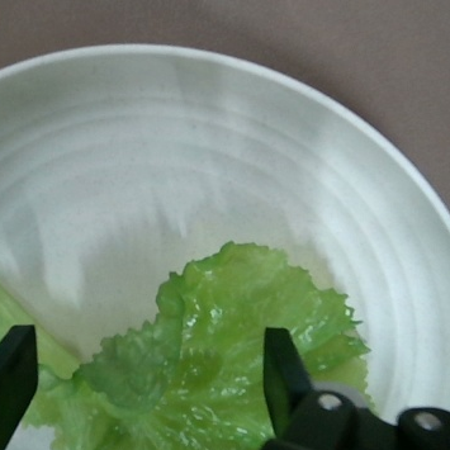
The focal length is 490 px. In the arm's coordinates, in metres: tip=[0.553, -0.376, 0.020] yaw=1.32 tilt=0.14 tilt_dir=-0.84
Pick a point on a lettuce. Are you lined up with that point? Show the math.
Lettuce: pixel (169, 401)
Spot straight below the gripper: (149, 363)
Gap right in the picture ≈ 0.006 m
Gap up in the picture ≈ -0.015 m
Picture right, in the arm's axes = (cos(yaw), sin(yaw)) = (cos(1.32), sin(1.32)) = (0.248, 0.969)
Picture up, in the arm's axes = (-sin(yaw), cos(yaw)) = (-0.969, 0.248)
Move = gap right × picture right + gap up × picture up = 0.006 × (0.248, 0.969) + (-0.015) × (-0.969, 0.248) = (0.016, 0.002) m
Goal = tip + move = (0.553, -0.376) + (0.016, 0.002) = (0.569, -0.374) m
Distance to move = √(0.016² + 0.002²) = 0.016 m
Lined up (within 0.02 m)? 0.016 < 0.02, so yes
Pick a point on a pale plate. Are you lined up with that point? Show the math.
Pale plate: pixel (90, 169)
Spot straight below the gripper: (149, 363)
Gap right in the picture ≈ -0.021 m
Gap up in the picture ≈ 0.063 m
Picture right, in the arm's axes = (cos(yaw), sin(yaw)) = (cos(1.32), sin(1.32)) = (0.248, 0.969)
Picture up, in the arm's axes = (-sin(yaw), cos(yaw)) = (-0.969, 0.248)
Move = gap right × picture right + gap up × picture up = -0.021 × (0.248, 0.969) + 0.063 × (-0.969, 0.248) = (-0.066, -0.005) m
Goal = tip + move = (0.553, -0.376) + (-0.066, -0.005) = (0.487, -0.381) m
Distance to move = √((-0.066)² + (-0.005)²) = 0.066 m
Lined up (within 0.02 m)? 0.066 ≥ 0.02, so no
